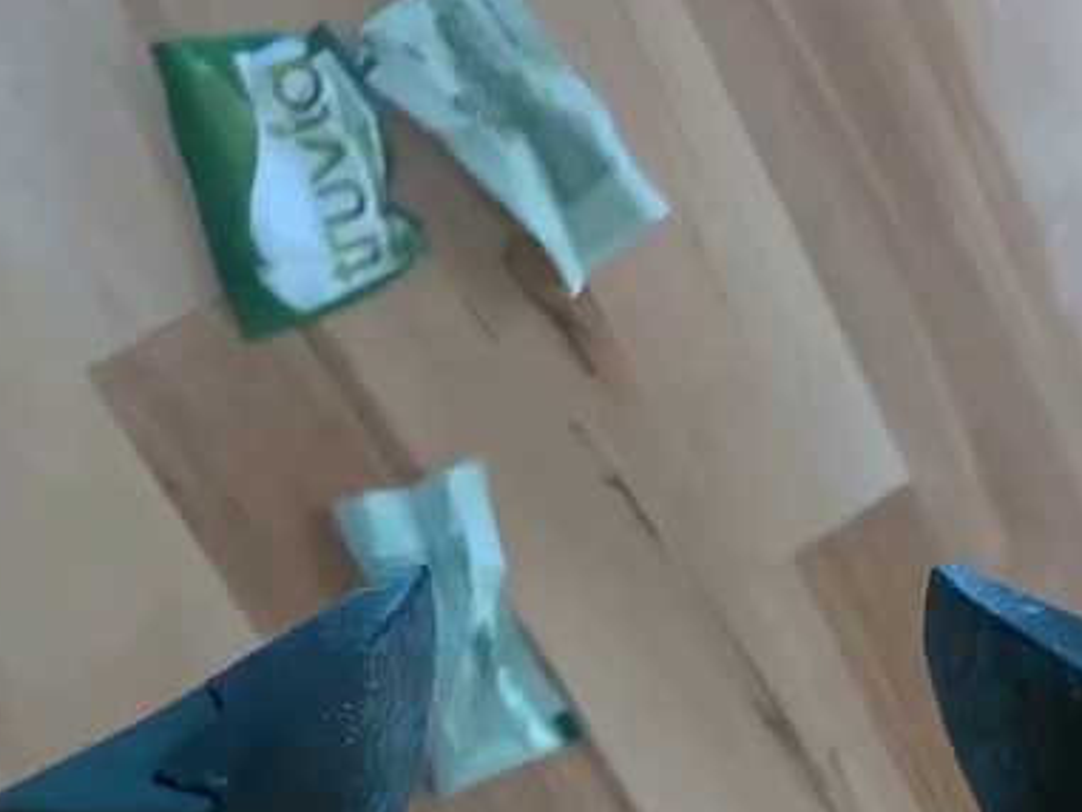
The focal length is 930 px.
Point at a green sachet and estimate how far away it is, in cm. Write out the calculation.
Location: (316, 239)
Edge pixels: (246, 34), (338, 309)
Size in the image = √((338 - 246)² + (309 - 34)²) = 290 px
Real size ≈ 4.9 cm
Distance from the camera = focal length · real size / size in the image = 930 · 4.9 / 290 = 15.7 cm
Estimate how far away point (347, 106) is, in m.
0.162
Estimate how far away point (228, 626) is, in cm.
17.2
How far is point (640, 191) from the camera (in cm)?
17.4
